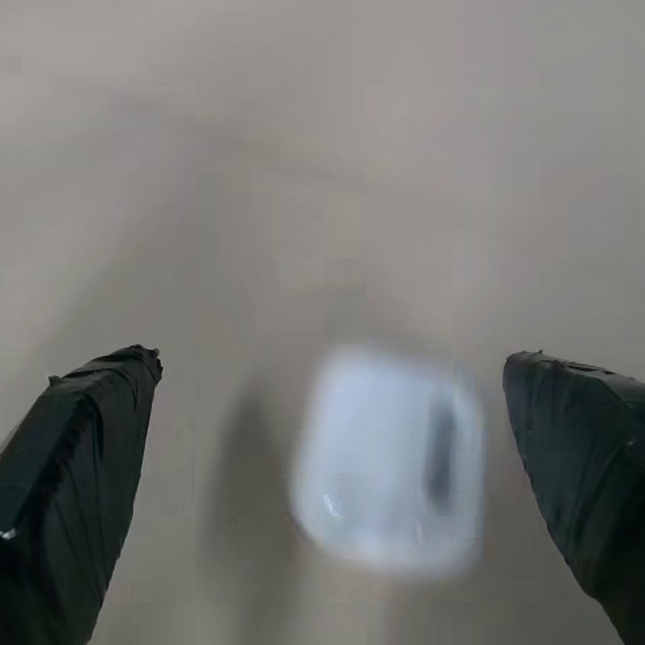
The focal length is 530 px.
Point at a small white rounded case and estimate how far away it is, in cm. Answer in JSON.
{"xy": [387, 457], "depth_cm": 13.3}
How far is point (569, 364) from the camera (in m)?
0.086
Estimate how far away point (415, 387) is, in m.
0.144
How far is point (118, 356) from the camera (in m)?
0.092
